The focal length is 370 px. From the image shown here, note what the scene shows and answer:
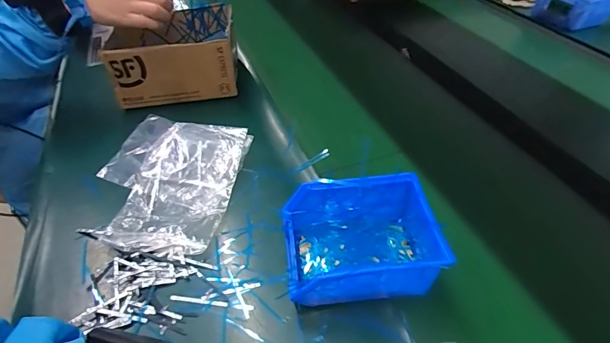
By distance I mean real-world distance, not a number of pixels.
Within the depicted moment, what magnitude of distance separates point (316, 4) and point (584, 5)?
2.171 feet

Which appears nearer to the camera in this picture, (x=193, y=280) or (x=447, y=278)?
(x=193, y=280)

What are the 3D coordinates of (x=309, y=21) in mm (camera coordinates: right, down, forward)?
(12, -456, 1117)

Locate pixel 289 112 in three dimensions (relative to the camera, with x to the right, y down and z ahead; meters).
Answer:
(-0.038, -0.139, 0.865)

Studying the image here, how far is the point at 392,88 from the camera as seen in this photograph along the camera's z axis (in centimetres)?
76.7

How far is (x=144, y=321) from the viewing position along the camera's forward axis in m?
0.352

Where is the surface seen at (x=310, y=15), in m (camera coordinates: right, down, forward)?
(0.015, -0.478, 1.124)

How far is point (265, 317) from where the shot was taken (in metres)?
0.354

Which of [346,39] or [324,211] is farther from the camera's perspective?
[346,39]

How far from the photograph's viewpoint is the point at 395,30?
3.238 feet

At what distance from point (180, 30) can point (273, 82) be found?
0.733 feet

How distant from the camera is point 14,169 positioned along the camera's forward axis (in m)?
0.780

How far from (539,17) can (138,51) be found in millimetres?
862

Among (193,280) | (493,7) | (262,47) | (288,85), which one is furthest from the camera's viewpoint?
(493,7)

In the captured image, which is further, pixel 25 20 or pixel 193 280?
pixel 25 20

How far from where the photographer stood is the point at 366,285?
33.4 cm

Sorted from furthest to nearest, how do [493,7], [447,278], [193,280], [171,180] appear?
1. [493,7]
2. [447,278]
3. [171,180]
4. [193,280]

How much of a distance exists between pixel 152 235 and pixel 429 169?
0.538m

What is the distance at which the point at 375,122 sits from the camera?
0.787 metres

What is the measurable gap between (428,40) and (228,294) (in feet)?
2.642

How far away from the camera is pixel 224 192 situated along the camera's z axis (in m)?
0.453

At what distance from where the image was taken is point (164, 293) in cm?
37.2

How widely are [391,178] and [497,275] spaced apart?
1.210ft
